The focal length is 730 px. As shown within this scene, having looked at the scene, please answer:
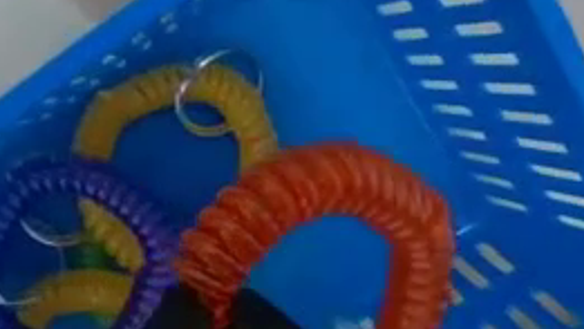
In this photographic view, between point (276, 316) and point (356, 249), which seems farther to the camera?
point (356, 249)

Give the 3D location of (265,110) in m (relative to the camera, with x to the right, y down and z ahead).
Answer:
(-0.007, -0.013, 0.180)

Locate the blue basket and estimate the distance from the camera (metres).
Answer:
(502, 81), 0.158 metres

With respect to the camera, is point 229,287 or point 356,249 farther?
point 356,249

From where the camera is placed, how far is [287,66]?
18.4cm

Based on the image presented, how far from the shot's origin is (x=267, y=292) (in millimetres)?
198

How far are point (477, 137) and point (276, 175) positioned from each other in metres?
0.088

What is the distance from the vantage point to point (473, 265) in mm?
198

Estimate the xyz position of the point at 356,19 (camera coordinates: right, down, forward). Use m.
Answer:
(0.015, -0.035, 0.185)

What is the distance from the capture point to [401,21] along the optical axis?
17.6 cm

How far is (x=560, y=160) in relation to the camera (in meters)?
0.160

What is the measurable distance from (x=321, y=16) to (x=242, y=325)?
0.110 m

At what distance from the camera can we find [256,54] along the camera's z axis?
181 mm

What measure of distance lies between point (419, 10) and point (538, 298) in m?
0.071

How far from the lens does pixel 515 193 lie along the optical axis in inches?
7.26

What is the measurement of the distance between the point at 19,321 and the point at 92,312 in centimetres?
1.8

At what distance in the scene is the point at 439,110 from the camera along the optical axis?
0.189 m

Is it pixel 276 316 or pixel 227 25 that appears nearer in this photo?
pixel 276 316
